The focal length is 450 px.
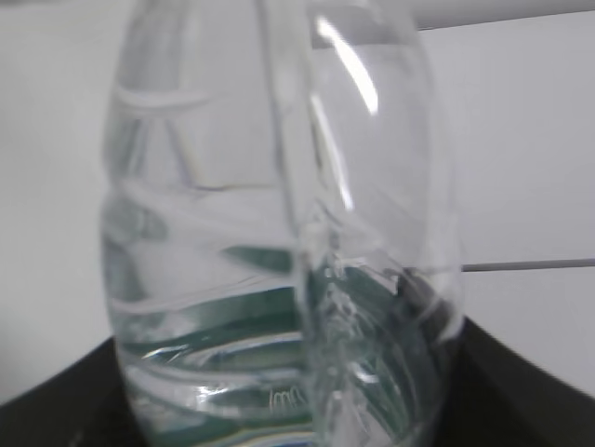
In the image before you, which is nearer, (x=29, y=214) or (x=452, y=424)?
(x=452, y=424)

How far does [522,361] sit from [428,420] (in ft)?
0.089

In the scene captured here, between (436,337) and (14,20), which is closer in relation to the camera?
(436,337)

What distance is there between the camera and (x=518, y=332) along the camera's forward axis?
321mm

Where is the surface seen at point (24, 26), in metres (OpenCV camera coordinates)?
(-0.160, -0.105, 0.268)

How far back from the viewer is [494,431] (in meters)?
0.067

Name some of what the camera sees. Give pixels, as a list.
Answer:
- clear bottle (280, 242)

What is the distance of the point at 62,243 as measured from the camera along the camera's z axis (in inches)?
11.18

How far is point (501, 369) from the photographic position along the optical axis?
7.7 cm

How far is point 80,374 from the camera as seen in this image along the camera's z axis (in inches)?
2.96

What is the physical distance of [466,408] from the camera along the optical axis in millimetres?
77

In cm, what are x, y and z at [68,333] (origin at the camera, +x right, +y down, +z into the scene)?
(-14.1, 7.8, 28.1)

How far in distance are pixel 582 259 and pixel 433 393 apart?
0.272 meters

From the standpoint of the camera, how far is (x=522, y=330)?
0.320 metres

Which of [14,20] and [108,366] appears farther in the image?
[14,20]

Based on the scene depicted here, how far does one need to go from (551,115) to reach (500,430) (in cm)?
28.3

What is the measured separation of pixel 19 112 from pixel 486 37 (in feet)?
0.935

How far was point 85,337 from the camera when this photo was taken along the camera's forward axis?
29.8cm
